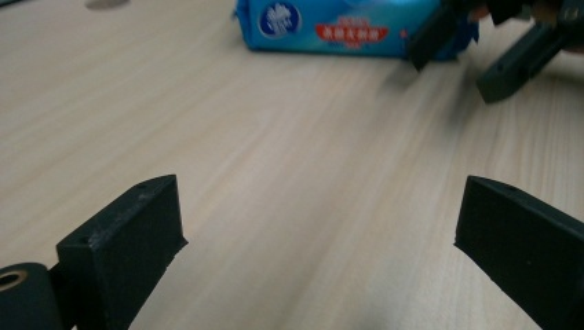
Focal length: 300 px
Q1. Does the blue tissue pack at column 345, row 26 lie beyond 50cm of the camera?
A1. no

Q2. Tell me the distance from the camera to the spot at pixel column 50, row 69.
A2. 25.8cm

Q3. need distance the blue tissue pack at column 345, row 26 to the spot at pixel column 44, row 62
A3. 26.8cm

Q4. Report the point-to-point distance between the spot at pixel column 251, row 51 and the spot at pixel column 50, row 69.
A4. 17.5cm

Q5. Are the camera and the spot at pixel column 489, row 169 more than 40cm apart?
A5. no

